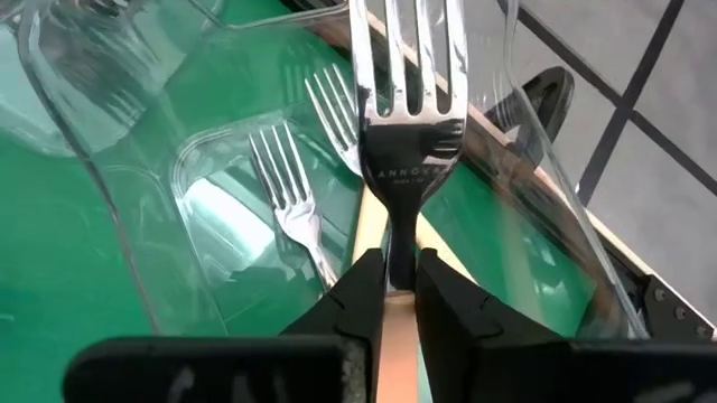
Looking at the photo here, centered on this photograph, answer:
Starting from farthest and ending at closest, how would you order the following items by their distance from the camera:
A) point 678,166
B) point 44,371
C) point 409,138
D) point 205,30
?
point 678,166 > point 205,30 > point 44,371 > point 409,138

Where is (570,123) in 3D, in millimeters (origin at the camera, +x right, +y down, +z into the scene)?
(786, -302, 1365)

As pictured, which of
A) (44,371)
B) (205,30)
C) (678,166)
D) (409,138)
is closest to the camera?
(409,138)

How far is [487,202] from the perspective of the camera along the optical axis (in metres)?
0.231

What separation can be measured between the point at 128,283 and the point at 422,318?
15.5 cm

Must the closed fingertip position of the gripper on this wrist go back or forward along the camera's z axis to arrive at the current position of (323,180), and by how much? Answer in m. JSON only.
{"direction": "forward", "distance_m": 0.097}

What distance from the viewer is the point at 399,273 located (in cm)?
9.7

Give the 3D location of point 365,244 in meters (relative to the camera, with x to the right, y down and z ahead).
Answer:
(0.001, 0.022, 0.195)

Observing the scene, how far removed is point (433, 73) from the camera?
95 millimetres

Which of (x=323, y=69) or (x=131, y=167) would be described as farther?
(x=323, y=69)

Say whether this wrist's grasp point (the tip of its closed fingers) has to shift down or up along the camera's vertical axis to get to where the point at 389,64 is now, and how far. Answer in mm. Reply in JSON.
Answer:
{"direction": "up", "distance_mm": 54}

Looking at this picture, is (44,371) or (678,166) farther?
(678,166)

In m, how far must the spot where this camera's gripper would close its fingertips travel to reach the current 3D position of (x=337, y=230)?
0.094

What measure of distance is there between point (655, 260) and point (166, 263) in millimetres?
1638

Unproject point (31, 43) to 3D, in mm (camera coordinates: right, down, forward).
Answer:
(-169, -82, 184)

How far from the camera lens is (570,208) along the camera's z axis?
9.27 inches

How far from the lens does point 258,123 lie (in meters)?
0.207

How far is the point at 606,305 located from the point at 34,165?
1.098ft

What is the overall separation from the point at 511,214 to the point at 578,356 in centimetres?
21.3

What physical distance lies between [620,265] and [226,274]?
0.814 feet

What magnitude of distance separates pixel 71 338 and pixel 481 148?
235 millimetres

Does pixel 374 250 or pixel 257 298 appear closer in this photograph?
pixel 374 250

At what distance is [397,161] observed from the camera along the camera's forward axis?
0.312 feet

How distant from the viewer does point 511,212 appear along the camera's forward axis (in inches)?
9.27

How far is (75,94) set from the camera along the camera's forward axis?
0.605 ft

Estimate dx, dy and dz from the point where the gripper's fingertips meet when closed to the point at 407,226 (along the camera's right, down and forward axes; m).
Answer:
(0.001, -0.012, -0.012)

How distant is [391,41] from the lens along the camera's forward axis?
0.094 m
